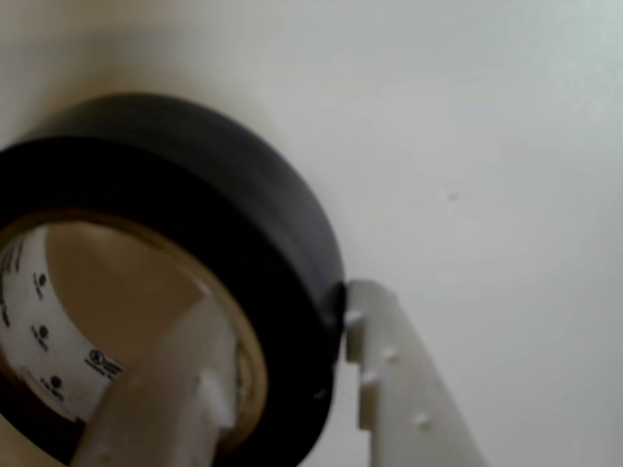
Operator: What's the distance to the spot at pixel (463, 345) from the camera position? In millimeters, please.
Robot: It's about 119 mm away.
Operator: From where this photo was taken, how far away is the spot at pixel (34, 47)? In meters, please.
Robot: 0.093 m.
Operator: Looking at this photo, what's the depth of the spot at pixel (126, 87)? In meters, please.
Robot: 0.097 m.
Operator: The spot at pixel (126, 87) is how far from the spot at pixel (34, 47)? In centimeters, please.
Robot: Close to 4.1 cm.
